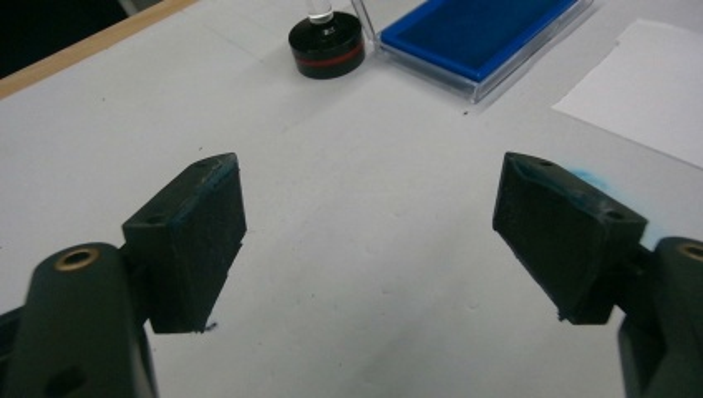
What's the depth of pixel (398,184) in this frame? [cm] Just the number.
18.9
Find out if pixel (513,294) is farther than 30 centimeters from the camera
No
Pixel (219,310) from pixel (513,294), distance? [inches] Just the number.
5.0
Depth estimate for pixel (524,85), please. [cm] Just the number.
21.8
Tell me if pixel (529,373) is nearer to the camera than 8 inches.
Yes
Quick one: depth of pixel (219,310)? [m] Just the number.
0.162
